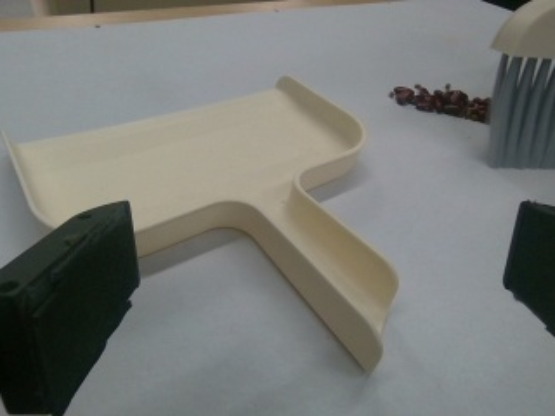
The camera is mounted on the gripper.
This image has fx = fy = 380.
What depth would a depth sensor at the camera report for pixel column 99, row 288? Roughly 7.6 cm.
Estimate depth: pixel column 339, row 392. The camera is 12.4 cm from pixel column 339, row 392.
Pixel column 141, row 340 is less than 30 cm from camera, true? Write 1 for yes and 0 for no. 1
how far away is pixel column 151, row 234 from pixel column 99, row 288 Approximately 7.6 cm.
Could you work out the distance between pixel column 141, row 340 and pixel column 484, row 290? roughly 14.2 cm
